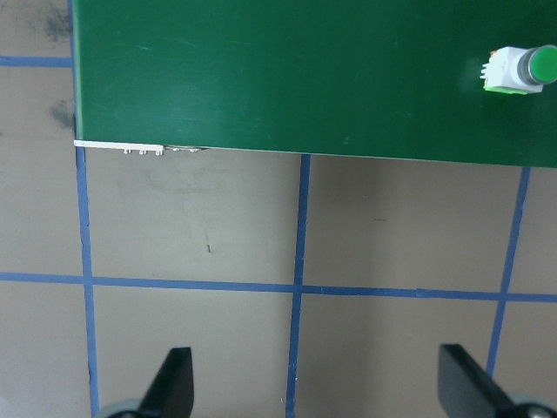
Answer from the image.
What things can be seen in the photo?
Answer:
There is a green board, a small white and green push button, a tan surface with a grid of blue lines, and two dark gripper fingers.
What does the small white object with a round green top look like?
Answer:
It looks like a push button with a white body.
Find the depth of point (485, 79). In cm, please.
Answer:
35.1
how far apart point (182, 357) and the button at pixel (518, 70)
In cm, please.
Answer:
32.8
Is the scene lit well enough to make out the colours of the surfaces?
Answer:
Yes, the lighting is bright enough to see the colours clearly.
